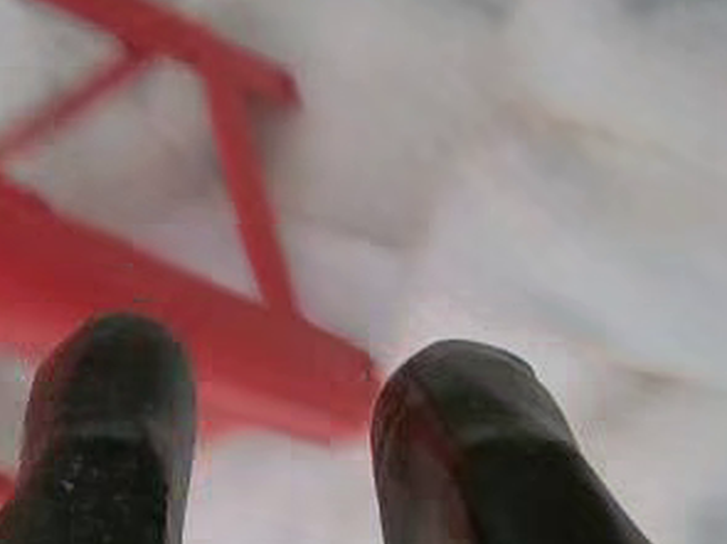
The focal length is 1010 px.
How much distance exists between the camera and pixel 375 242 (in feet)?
2.637

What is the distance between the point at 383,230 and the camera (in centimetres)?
80.3

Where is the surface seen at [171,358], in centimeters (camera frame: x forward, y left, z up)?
(9.3, 1.8, -0.8)

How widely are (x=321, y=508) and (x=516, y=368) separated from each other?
0.685m

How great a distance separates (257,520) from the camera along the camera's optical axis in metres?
0.777

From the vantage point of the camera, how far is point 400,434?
9.3 centimetres

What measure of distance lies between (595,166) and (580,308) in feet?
0.341

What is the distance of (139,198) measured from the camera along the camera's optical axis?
90.3cm

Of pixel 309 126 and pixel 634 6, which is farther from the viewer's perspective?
pixel 309 126

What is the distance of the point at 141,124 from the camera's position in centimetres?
92.1

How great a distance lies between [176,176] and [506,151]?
0.296 meters

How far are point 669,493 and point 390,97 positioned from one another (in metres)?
0.373

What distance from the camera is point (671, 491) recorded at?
65.5 cm

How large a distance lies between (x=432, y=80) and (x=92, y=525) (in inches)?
30.62

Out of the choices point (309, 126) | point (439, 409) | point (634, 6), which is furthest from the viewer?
point (309, 126)

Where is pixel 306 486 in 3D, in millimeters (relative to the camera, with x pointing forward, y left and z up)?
(767, 44, -167)

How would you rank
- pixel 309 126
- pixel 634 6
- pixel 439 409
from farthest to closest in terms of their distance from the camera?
pixel 309 126 → pixel 634 6 → pixel 439 409

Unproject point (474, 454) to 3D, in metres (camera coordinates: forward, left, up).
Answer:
(0.076, -0.008, -0.014)

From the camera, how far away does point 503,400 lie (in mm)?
86

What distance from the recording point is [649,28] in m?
0.748

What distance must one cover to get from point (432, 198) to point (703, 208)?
19.5 cm
